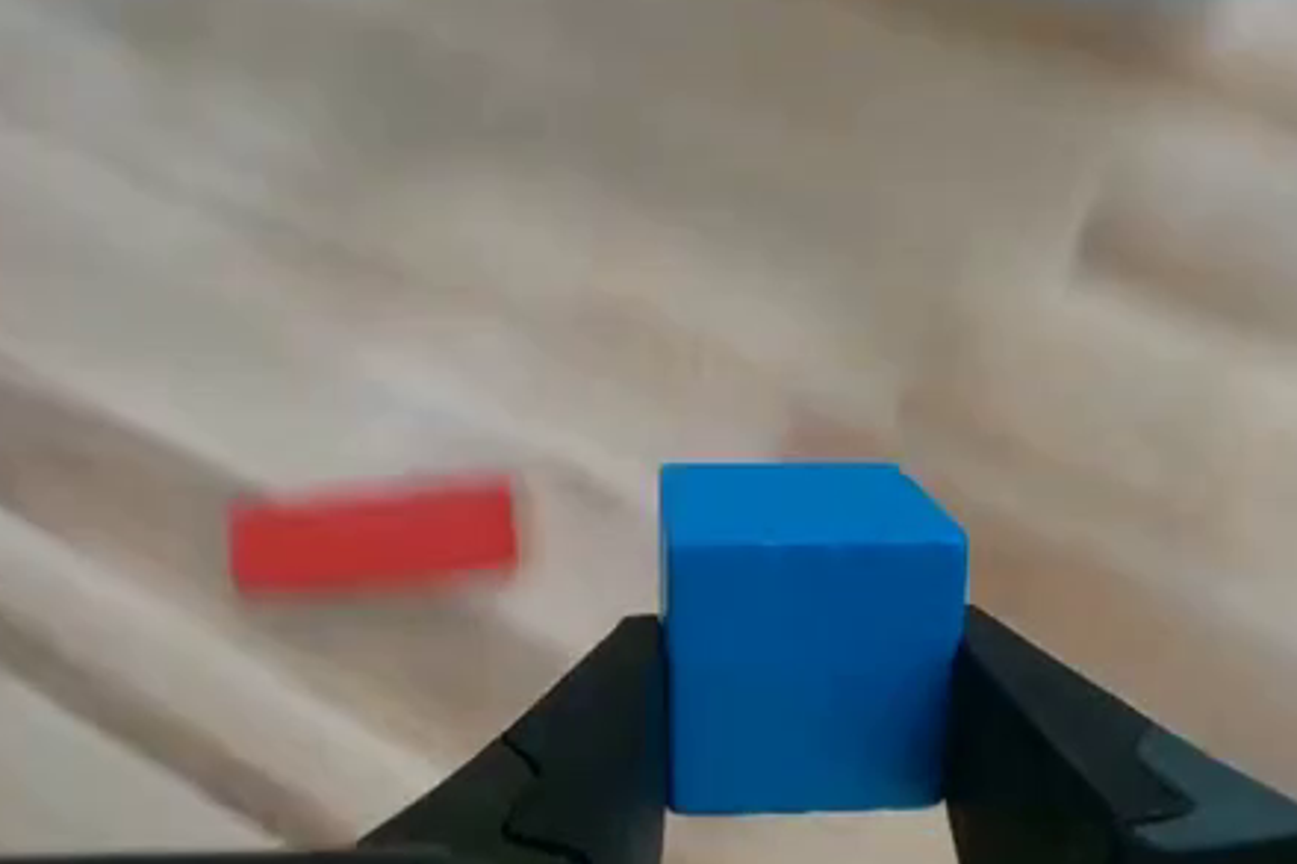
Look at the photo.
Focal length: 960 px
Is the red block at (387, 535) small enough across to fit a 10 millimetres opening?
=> no
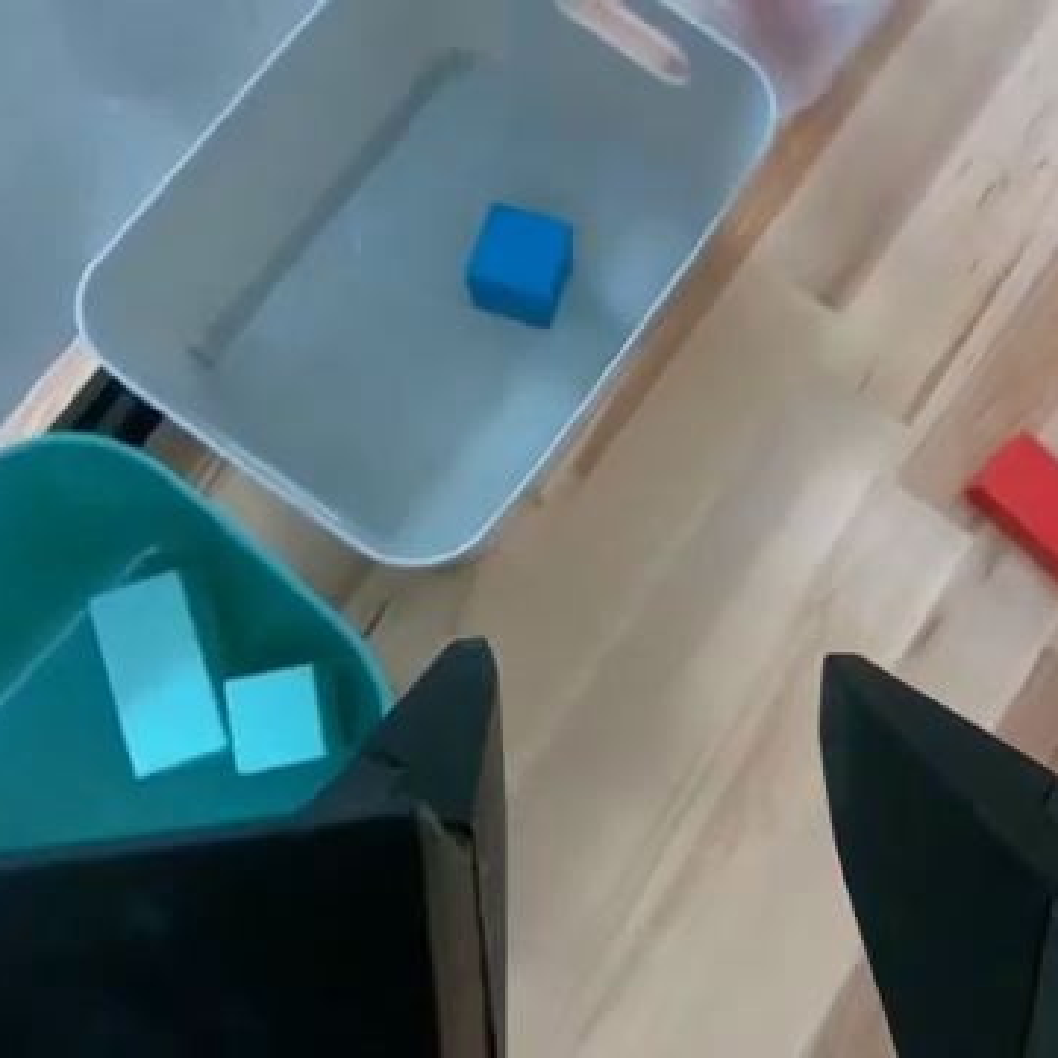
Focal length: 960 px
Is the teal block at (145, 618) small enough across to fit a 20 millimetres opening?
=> no
